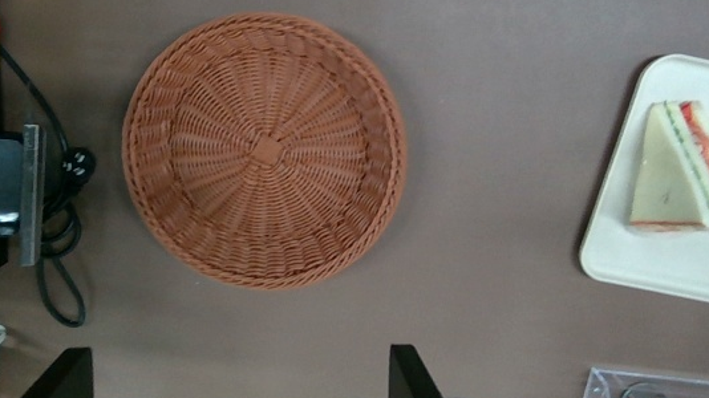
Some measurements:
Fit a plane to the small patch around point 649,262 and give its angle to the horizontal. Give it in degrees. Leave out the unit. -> 1
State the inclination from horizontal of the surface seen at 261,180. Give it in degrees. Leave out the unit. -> 3
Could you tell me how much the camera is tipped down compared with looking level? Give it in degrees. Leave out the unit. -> 71
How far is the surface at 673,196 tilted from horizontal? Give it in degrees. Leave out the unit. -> 88
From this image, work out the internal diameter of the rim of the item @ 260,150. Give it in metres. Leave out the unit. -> 0.27
